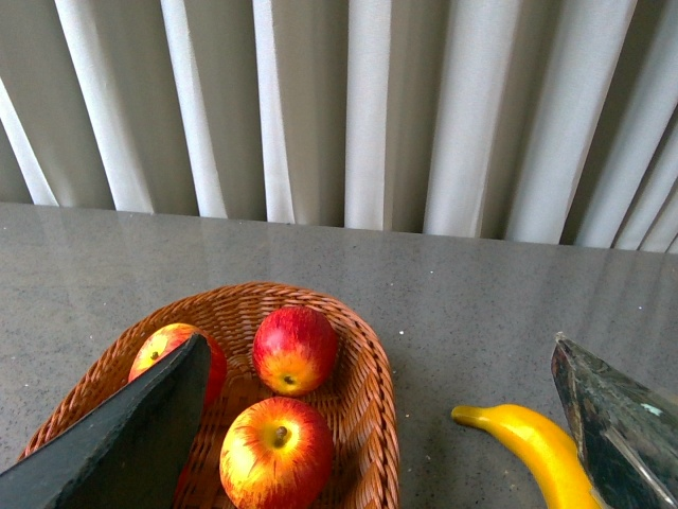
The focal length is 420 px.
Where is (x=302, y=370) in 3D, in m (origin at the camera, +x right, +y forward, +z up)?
(-0.028, 0.334, -0.087)

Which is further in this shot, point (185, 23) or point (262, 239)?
point (262, 239)

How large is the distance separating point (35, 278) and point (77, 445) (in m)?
0.619

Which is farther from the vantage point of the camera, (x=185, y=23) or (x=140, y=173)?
(x=140, y=173)

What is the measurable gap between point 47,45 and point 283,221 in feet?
1.392

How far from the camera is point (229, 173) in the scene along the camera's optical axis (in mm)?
664

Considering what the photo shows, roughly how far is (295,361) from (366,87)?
0.388m

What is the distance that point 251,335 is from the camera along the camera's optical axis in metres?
0.427

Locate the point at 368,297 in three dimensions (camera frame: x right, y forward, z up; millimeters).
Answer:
(37, 527, -46)

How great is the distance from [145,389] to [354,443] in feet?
0.864

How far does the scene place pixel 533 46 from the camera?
1.766ft

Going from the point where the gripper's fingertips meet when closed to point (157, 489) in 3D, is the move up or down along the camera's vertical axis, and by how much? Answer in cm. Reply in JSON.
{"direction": "down", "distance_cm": 2.1}

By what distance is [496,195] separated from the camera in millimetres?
647

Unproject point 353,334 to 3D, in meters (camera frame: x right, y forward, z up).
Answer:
(0.013, 0.368, -0.065)

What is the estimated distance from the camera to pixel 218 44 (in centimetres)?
56.2

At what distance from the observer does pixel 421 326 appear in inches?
19.00

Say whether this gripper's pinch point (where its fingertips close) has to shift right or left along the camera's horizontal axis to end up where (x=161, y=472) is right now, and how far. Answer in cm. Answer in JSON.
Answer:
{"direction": "left", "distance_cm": 4.2}

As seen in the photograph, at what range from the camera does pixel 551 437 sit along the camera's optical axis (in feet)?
1.051

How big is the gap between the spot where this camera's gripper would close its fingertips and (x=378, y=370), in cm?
23.4

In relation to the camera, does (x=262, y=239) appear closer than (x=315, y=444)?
No

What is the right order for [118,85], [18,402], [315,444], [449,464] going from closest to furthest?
[315,444] → [449,464] → [18,402] → [118,85]

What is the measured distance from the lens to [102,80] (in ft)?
1.915

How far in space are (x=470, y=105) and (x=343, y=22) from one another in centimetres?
20.1

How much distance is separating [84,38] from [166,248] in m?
0.296

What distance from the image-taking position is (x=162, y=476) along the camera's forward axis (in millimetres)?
79

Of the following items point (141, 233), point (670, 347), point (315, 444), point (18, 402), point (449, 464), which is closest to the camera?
point (315, 444)

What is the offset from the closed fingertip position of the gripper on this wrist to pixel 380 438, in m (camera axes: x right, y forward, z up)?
(0.019, 0.172, -0.095)
